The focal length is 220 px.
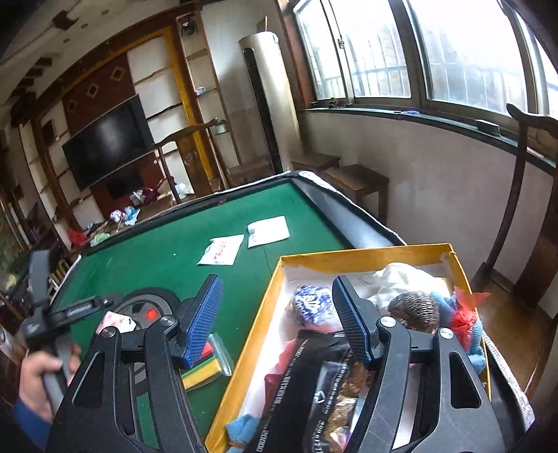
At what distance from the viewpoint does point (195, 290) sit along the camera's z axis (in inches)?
12.69

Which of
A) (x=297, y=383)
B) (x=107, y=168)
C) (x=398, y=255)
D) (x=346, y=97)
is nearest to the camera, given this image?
(x=297, y=383)

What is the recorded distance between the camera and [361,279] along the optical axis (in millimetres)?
249

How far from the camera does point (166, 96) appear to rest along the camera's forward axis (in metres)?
1.687

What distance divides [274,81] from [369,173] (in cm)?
113.5

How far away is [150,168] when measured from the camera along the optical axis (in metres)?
1.987

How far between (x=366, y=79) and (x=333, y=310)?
4.993ft

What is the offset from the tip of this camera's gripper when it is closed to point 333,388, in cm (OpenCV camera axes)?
(3.6, 6.7, -2.2)

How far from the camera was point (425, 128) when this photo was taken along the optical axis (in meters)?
0.676

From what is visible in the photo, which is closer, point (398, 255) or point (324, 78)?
point (398, 255)

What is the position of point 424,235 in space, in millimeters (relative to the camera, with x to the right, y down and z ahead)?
(775, 38, 927)

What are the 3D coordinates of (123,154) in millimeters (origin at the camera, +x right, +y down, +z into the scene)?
(-1597, -773, 1752)

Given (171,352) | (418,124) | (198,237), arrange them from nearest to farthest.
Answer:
(171,352) → (198,237) → (418,124)

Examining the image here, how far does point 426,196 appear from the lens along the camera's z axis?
33.07 inches

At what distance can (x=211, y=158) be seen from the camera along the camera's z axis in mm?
2060

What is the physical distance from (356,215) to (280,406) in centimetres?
33.8

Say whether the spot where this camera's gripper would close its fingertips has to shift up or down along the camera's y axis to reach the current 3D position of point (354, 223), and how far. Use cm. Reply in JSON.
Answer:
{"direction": "up", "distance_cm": 4.5}

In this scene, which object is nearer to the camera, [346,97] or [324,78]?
[346,97]

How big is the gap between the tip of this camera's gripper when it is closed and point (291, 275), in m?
0.152

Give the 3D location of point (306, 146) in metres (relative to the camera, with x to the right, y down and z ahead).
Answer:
(0.286, -0.781, 1.940)

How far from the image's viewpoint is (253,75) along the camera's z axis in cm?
152.0

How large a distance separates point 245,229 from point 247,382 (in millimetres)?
311

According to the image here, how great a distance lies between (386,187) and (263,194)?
894 millimetres

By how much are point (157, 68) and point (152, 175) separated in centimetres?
119.5

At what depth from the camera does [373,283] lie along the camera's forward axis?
0.729ft

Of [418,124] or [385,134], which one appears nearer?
[418,124]

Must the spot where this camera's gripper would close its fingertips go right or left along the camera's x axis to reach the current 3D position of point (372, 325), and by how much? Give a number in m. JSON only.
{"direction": "right", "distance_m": 0.035}
